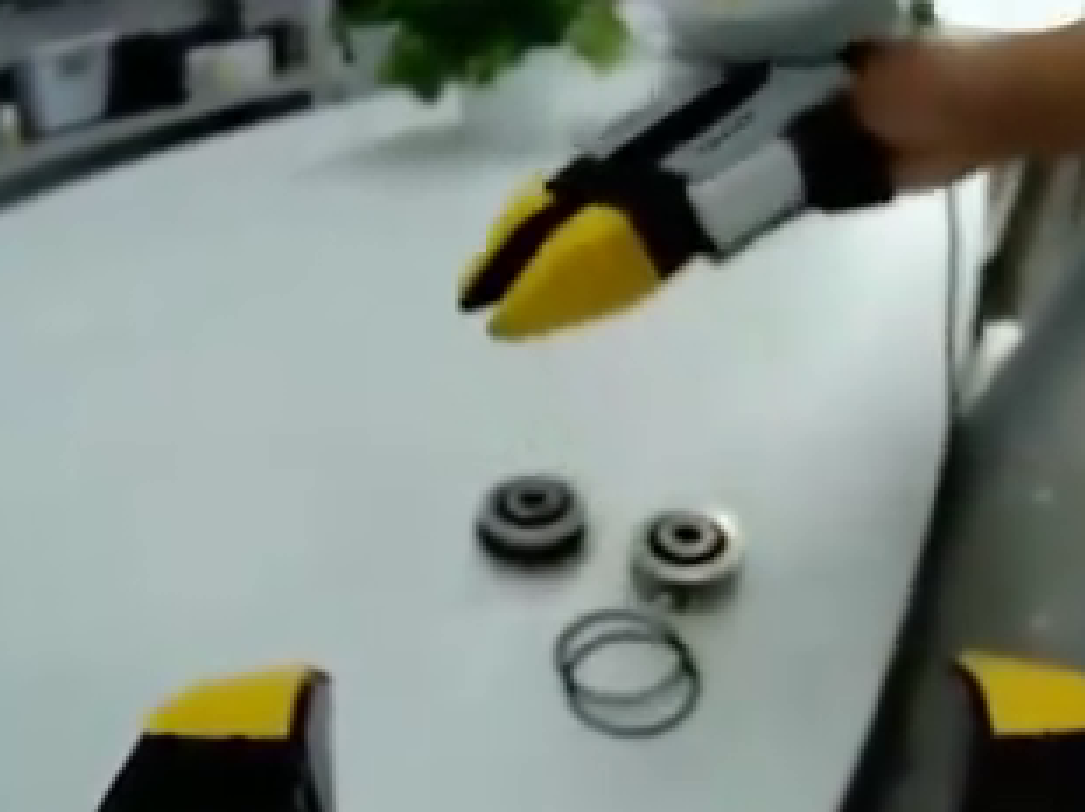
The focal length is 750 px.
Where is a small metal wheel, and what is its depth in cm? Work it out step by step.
Position in the image: (533, 526)
Opposite edges: (477, 521), (586, 521)
Span in the image = 586 − 477 = 109 px
True span ≈ 4.2 cm
Distance from the camera = focal length × true span ÷ span in the image = 750 × 4.2 ÷ 109 = 28.9 cm
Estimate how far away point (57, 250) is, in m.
0.629
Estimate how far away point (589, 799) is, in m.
0.189
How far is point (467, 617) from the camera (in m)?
0.255
